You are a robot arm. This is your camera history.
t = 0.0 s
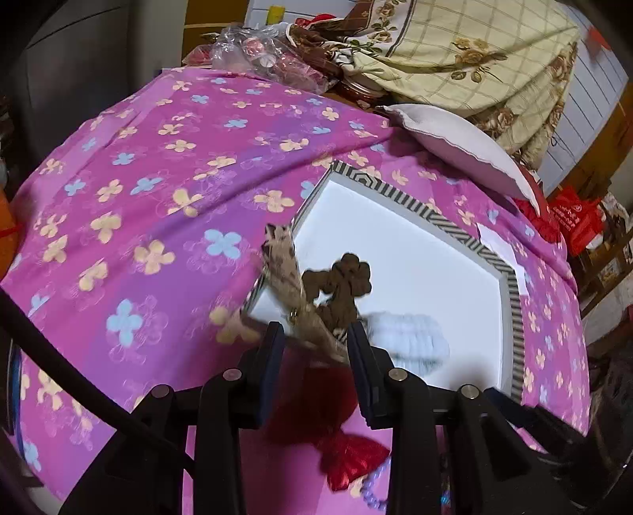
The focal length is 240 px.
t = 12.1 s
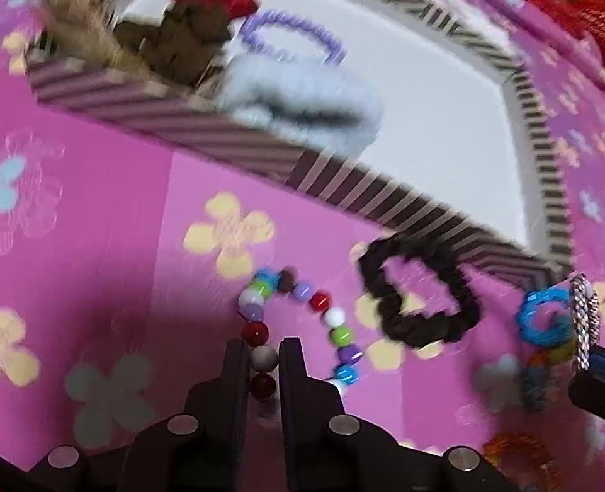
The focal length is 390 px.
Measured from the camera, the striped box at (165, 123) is 16.5 cm away.
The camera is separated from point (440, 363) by 18.6 cm.
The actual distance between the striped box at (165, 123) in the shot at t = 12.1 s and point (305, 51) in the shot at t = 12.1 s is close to 12.9 cm.
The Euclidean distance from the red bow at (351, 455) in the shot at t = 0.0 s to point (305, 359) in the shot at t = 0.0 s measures 9.1 cm.
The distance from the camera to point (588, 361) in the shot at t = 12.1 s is 12.1 cm.
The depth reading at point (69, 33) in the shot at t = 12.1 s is 14.1 cm.
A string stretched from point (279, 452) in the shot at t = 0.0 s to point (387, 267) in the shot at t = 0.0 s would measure 21.8 cm.
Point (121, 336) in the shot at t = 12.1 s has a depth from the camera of 14.0 cm.
